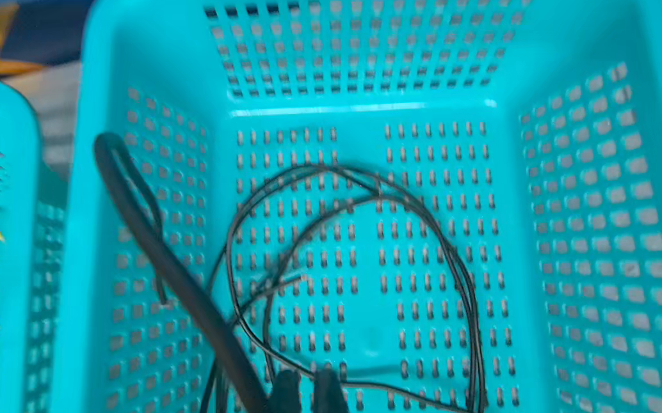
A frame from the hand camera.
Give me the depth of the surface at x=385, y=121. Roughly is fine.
About 29 cm.
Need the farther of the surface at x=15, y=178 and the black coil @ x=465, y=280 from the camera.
The black coil @ x=465, y=280.
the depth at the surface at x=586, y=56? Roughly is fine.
About 22 cm.
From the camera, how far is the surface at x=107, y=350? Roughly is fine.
About 19 cm.
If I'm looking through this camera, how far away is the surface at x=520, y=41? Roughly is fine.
About 24 cm.
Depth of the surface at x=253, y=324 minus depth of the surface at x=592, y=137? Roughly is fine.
About 5 cm.
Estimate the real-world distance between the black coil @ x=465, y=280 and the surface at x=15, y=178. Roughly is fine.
About 24 cm.
